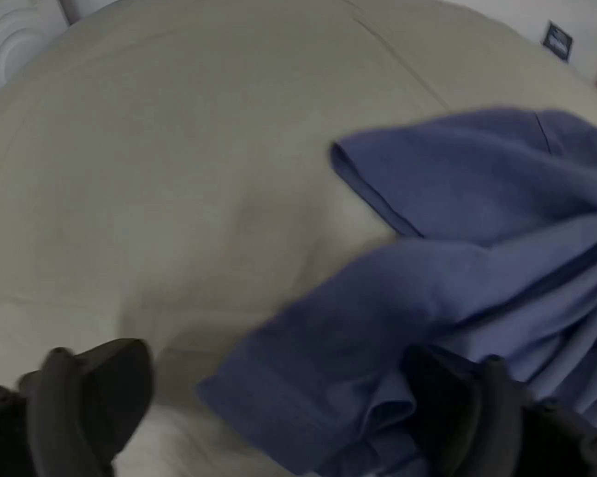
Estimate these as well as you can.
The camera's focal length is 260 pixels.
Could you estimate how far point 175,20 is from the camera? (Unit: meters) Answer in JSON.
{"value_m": 0.235}
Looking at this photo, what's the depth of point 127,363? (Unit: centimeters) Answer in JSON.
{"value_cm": 6.7}
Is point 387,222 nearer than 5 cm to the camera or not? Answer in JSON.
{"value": false}
